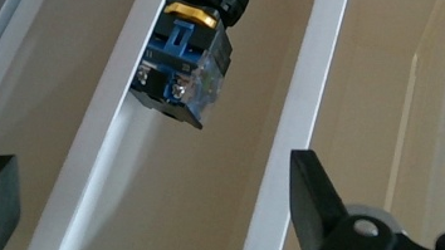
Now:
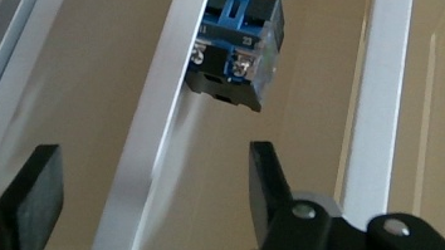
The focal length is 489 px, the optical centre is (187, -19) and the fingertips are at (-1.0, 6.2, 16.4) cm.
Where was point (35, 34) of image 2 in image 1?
[7, 49]
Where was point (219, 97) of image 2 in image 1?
[165, 113]
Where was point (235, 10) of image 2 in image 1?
[180, 38]
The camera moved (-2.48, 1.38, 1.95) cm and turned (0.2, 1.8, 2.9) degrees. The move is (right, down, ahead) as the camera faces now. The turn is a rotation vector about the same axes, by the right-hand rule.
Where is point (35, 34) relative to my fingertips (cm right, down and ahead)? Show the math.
Match in image 1: (7, 49)
Lens distortion: small
Without the rotation = (7, 49) rotated by (-0.2, -1.8, -2.9) degrees = (-7, 61)
Parallax in x = -7 − 35 = -42 px
Pixels from centre = -7 − 187 = -194 px
Depth = (focal length × move right − pixels from centre × move ahead) ÷ parallax = (489 × (-2.48) − (-194) × 1.95) ÷ (-42) = (-1212.72 − (-378.3)) ÷ (-42) = -834.42 ÷ (-42) = 19.9 cm
Right of the camera = (x − centre x) × depth ÷ focal length = (35 − 187) × 19.9 ÷ 489 = -6.2 cm
Down from the camera = (y − centre y) × depth ÷ focal length = (34 − (-19)) × 19.9 ÷ 489 = 2.2 cm
Offset = (right, down, depth) − fingertips = (-6.2, 2.2, 19.9) − (-1.0, 6.2, 16.4) = (-5.2, -4.0, 3.5) cm
Between the fingers? no
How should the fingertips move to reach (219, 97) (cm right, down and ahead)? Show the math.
Match in image 1: (165, 113)
Lens distortion: small
Without the rotation = (165, 113) rotated by (-0.2, -1.8, -2.9) degrees = (156, 116)
Parallax in x = 156 − 219 = -63 px
Pixels from centre = 156 − 187 = -31 px
Depth = (focal length × move right − pixels from centre × move ahead) ÷ parallax = (489 × (-2.48) − (-31) × 1.95) ÷ (-63) = (-1212.72 − (-60.45)) ÷ (-63) = -1152.27 ÷ (-63) = 18.3 cm
Right of the camera = (x − centre x) × depth ÷ focal length = (219 − 187) × 18.3 ÷ 489 = 1.2 cm
Down from the camera = (y − centre y) × depth ÷ focal length = (97 − (-19)) × 18.3 ÷ 489 = 4.3 cm
Offset = (right, down, depth) − fingertips = (1.2, 4.3, 18.3) − (-1.0, 6.2, 16.4) = (2.2, -1.9, 1.9) cm
Between the fingers? no
